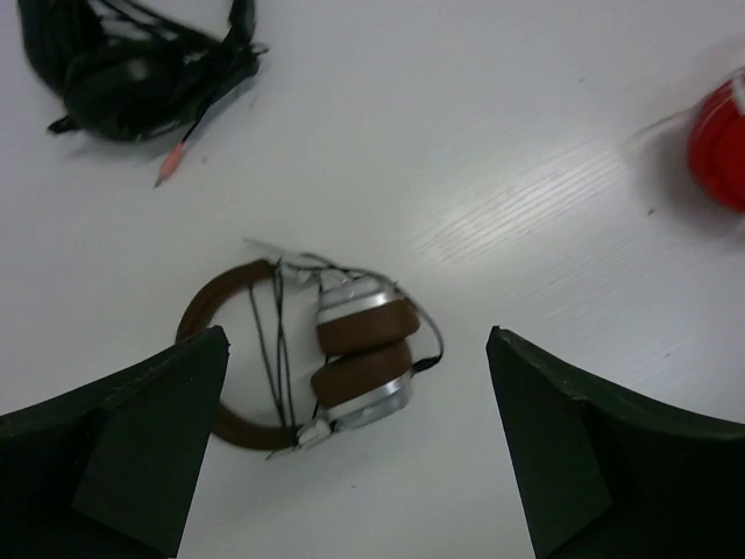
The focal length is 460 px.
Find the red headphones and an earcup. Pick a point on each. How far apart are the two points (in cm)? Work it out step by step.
Red headphones: pixel (717, 136), depth ≈ 32.3 cm
Earcup: pixel (118, 84), depth ≈ 31.7 cm
Gap across the image ≈ 42.7 cm
Depth gap = 32.3 - 31.7 = 0.6 cm
Distance = √(gap across the image² + depth gap²) = √(42.7² + 0.6²) = 42.7 cm
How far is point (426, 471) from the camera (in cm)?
36.8
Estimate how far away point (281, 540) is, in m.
0.369
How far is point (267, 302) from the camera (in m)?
0.373
